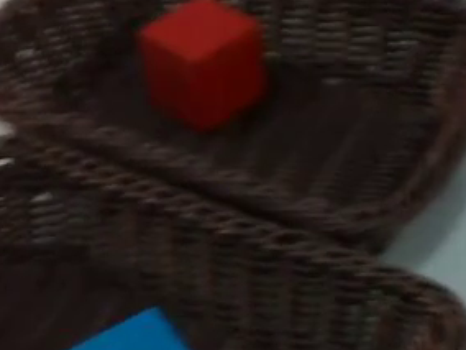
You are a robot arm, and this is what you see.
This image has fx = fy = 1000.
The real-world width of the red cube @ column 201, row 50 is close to 70 mm.
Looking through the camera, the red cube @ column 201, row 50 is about 556 mm away.
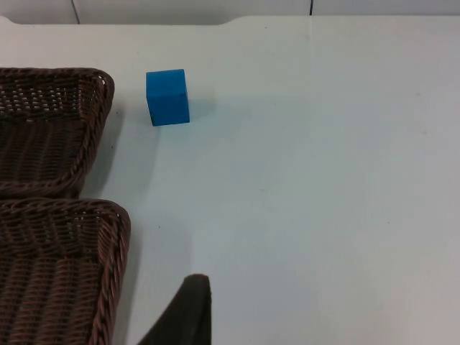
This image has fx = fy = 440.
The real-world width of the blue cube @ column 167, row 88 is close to 50 mm.
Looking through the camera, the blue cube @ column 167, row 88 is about 542 mm away.
